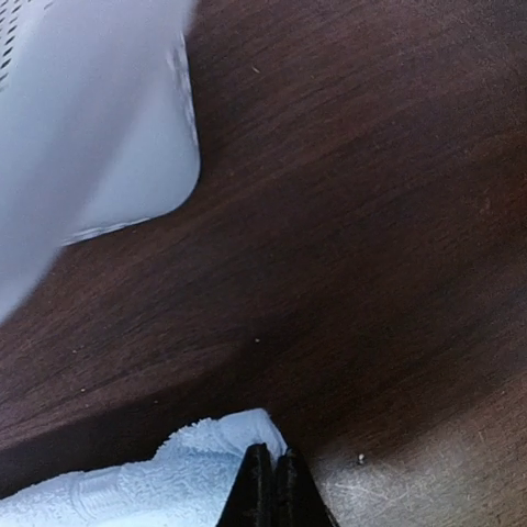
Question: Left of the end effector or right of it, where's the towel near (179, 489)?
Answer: Left.

